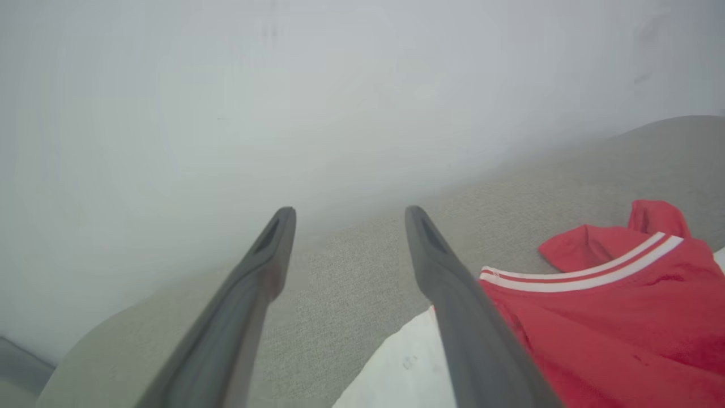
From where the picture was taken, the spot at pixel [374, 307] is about 277 mm away.
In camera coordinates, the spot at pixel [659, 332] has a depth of 172 mm.
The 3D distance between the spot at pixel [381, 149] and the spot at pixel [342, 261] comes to 240 mm.
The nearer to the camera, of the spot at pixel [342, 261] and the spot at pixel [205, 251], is the spot at pixel [342, 261].
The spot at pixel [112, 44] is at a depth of 336 mm.
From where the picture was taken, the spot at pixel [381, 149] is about 507 mm away.
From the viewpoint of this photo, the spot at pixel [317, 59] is 406 mm away.
